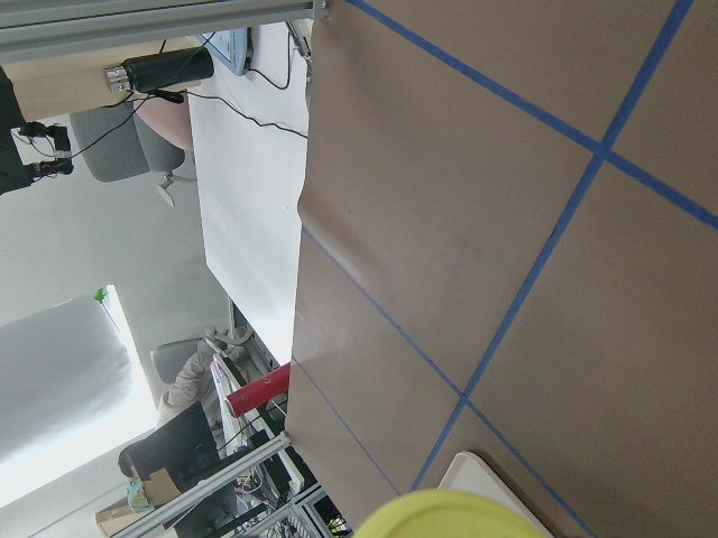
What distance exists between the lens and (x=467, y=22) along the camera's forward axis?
0.48 m

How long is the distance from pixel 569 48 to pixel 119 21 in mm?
398

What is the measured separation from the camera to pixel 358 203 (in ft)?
2.40

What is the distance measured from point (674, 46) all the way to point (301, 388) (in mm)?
1036

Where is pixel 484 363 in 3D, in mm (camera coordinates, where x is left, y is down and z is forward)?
(-153, 120, 644)

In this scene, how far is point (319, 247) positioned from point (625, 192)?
0.54 meters

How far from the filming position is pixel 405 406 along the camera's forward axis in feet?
2.77

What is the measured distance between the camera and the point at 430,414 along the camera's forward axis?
79.4 centimetres

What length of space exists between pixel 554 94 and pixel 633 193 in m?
0.10

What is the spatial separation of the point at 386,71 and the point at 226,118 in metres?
0.76

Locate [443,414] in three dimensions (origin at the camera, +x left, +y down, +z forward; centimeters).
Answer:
(-12.3, 21.7, 76.4)

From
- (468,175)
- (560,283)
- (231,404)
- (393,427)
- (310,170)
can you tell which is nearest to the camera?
(560,283)

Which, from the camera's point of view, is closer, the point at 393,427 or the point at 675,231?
the point at 675,231

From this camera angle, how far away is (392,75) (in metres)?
0.58

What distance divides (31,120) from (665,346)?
1.22 meters

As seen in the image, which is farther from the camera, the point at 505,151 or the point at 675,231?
the point at 505,151

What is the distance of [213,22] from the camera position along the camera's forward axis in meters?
0.54

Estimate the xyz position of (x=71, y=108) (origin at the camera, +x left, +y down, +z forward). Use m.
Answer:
(0.630, -0.348, 1.128)

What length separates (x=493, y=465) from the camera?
2.337ft

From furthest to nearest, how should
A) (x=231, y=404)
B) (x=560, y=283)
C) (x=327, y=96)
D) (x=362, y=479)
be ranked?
(x=231, y=404), (x=362, y=479), (x=327, y=96), (x=560, y=283)

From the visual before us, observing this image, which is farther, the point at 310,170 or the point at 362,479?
the point at 362,479

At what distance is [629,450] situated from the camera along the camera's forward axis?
0.51 metres

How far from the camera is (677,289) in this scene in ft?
1.35
